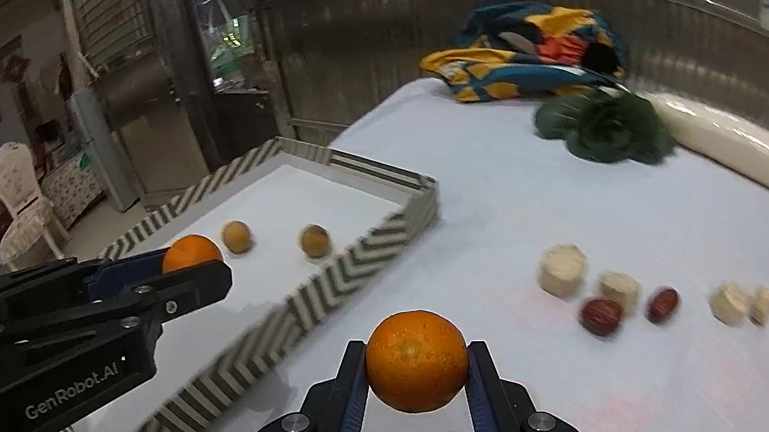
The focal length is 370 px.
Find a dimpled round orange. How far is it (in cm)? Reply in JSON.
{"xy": [418, 365], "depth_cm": 10.3}
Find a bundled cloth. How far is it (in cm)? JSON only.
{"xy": [556, 65], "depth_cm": 44.3}
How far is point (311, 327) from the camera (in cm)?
22.3
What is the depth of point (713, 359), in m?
0.169
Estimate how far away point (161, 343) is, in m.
0.226
